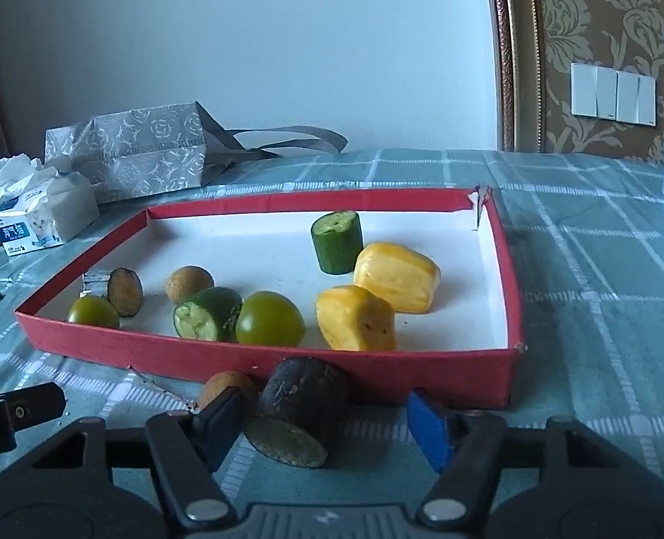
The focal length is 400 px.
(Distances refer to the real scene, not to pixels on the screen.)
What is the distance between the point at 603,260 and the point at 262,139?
474 mm

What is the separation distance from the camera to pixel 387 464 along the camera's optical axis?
0.145m

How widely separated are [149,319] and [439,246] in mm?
210

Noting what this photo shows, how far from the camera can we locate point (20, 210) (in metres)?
0.400

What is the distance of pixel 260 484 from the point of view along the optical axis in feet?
0.466

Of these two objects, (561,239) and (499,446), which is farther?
(561,239)

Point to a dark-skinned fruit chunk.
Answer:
(300,417)

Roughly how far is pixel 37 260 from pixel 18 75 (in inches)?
31.71

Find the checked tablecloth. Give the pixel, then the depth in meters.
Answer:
(639, 341), 0.179 meters

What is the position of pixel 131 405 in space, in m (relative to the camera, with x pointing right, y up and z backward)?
(-0.106, -0.070, -0.186)

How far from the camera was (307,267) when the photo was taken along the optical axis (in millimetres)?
288

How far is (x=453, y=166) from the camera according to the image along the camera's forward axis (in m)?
0.481

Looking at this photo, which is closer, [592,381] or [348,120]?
[592,381]

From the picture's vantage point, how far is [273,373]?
15.8 cm

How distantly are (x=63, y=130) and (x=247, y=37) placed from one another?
1.232 feet

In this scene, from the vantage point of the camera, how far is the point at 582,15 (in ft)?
1.513

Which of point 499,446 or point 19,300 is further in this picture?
point 19,300

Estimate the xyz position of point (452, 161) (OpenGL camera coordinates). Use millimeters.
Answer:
(156, 142, -498)

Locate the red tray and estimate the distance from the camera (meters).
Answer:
(449,371), 0.151 meters

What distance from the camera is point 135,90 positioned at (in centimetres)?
75.1
